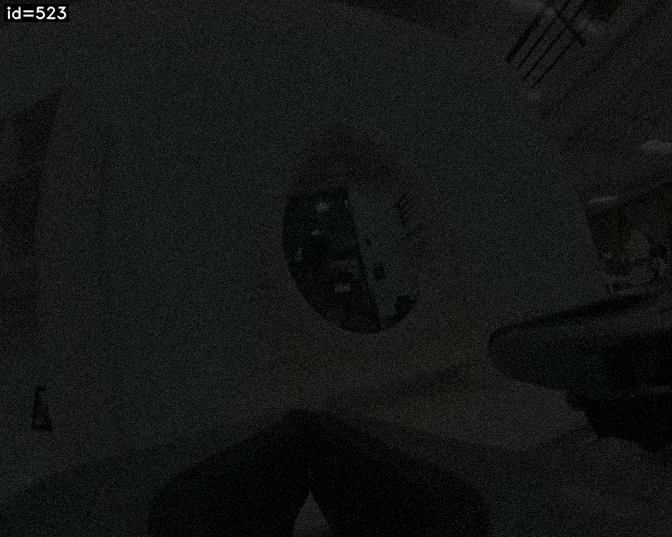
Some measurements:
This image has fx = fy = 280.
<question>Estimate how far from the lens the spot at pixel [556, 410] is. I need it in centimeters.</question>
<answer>The camera is 44.1 cm from the spot at pixel [556, 410].</answer>
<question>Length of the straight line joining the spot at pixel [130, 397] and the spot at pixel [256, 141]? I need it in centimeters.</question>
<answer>It comes to 92.7 cm.</answer>
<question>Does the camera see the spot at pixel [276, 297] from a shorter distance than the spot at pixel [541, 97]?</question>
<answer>yes</answer>
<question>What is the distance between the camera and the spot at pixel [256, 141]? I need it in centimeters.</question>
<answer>Maybe 88.0 cm.</answer>
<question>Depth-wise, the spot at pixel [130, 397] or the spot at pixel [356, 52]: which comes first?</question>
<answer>The spot at pixel [130, 397] is the nearer one.</answer>
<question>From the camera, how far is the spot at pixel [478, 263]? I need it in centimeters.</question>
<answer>Looks like 88.1 cm.</answer>
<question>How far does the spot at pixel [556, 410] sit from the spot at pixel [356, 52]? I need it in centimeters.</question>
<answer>Around 136.0 cm.</answer>
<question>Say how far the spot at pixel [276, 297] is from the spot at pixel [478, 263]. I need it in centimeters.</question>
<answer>Best guess: 65.2 cm.</answer>
